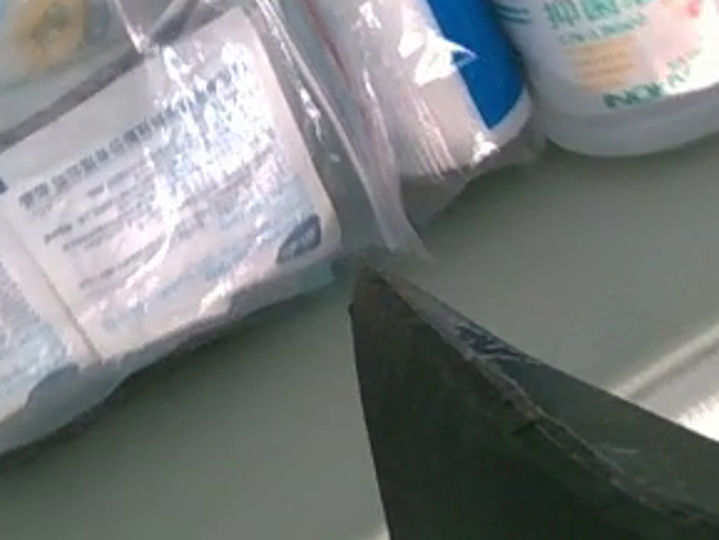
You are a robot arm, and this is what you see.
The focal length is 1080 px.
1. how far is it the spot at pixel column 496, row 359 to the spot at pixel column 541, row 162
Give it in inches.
~4.3 in
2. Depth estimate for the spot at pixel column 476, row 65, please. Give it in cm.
~19.1 cm
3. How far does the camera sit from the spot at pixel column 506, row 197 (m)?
~0.215 m
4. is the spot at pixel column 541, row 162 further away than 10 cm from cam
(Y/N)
Y
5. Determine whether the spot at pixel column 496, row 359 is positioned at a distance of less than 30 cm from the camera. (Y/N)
Y
